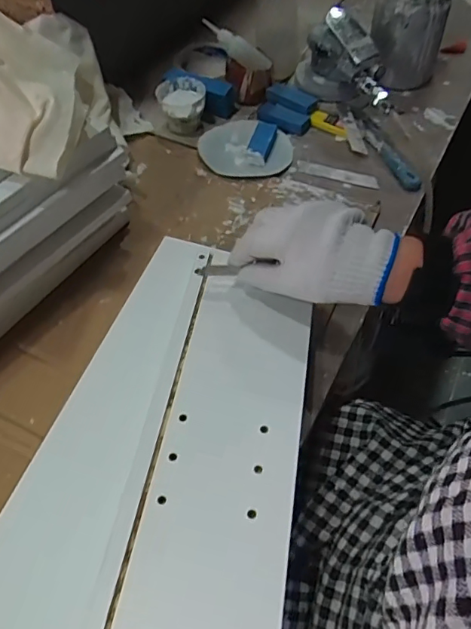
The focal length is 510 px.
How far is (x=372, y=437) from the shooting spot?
47.3cm

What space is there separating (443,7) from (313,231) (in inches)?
18.30

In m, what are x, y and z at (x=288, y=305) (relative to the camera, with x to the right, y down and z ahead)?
(0.048, -0.009, 0.468)

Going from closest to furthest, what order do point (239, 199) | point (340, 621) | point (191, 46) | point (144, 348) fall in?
1. point (340, 621)
2. point (144, 348)
3. point (239, 199)
4. point (191, 46)

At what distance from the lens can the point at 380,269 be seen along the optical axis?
392 mm

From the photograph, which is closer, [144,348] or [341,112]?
[144,348]

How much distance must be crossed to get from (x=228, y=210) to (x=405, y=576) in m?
0.423

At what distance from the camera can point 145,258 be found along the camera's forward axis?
1.842 feet

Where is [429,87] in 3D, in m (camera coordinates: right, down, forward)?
(0.279, -0.326, 0.727)

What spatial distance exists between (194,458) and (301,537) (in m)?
0.148

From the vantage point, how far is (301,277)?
404mm

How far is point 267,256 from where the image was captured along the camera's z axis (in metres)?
0.433

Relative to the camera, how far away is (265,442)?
15.40 inches

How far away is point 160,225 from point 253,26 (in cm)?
36.8

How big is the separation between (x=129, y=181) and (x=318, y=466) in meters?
0.374

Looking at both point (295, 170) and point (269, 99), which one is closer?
point (295, 170)

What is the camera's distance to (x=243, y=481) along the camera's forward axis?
1.229ft

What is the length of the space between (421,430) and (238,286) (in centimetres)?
23.2

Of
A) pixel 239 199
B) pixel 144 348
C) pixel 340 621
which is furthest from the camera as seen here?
pixel 239 199

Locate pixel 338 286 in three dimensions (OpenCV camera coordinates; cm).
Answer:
(8.1, -2.2, 39.9)

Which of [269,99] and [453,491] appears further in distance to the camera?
[269,99]

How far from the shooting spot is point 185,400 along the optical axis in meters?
0.412

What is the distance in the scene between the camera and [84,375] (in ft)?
1.460
